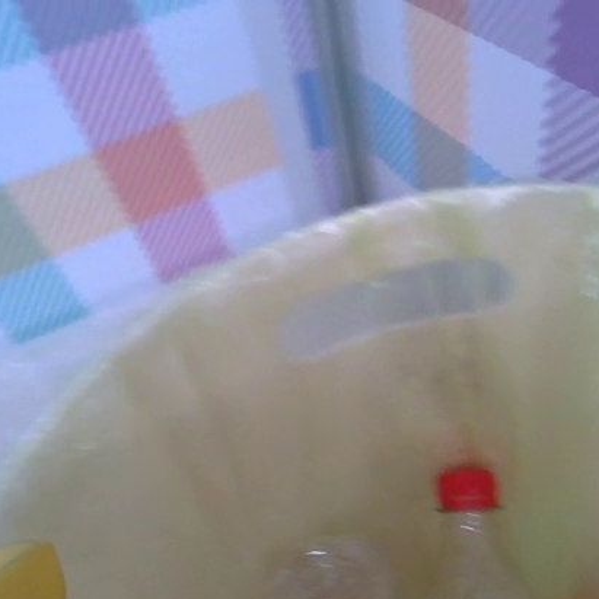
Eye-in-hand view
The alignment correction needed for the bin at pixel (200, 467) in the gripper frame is 5.0 centimeters to the left and 5.3 centimeters down.
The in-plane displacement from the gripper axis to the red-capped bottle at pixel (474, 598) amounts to 6.3 centimeters to the right and 15.2 centimeters down.
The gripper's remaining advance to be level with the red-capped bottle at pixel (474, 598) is 12.4 centimeters.
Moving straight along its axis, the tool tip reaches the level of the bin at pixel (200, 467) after 9.5 centimeters.
